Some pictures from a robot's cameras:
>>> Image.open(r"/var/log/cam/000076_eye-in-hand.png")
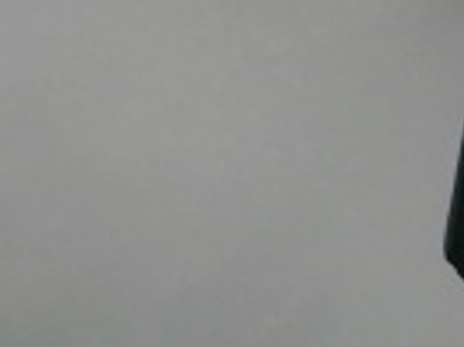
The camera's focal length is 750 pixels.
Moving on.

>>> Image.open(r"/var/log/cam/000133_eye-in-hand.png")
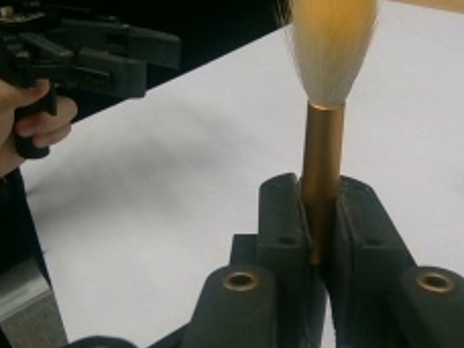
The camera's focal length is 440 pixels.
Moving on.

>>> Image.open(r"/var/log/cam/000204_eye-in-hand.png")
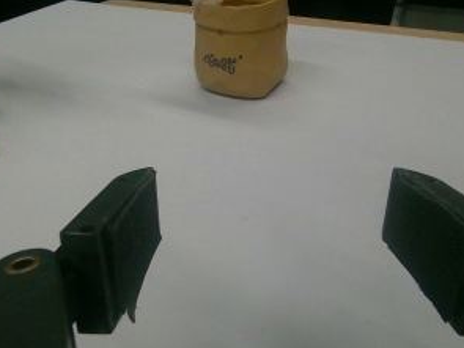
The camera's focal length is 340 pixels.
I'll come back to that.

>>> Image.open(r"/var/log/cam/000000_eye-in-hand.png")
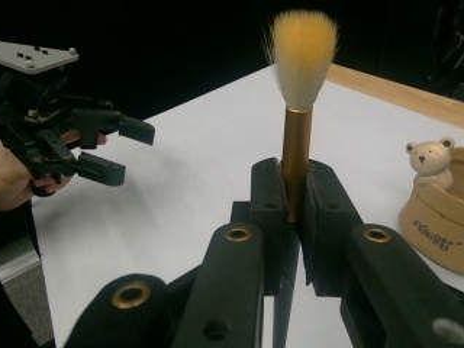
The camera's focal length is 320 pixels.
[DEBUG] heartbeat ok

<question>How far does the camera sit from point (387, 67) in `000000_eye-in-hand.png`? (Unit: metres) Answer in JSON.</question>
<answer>{"value_m": 1.43}</answer>
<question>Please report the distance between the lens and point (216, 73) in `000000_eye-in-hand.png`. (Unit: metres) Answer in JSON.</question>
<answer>{"value_m": 1.08}</answer>
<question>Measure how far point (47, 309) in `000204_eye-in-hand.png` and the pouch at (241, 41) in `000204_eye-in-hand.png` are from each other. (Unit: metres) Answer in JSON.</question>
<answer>{"value_m": 0.25}</answer>
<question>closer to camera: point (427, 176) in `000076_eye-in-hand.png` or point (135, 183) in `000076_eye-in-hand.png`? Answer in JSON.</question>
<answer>{"value": "point (135, 183) in `000076_eye-in-hand.png`"}</answer>
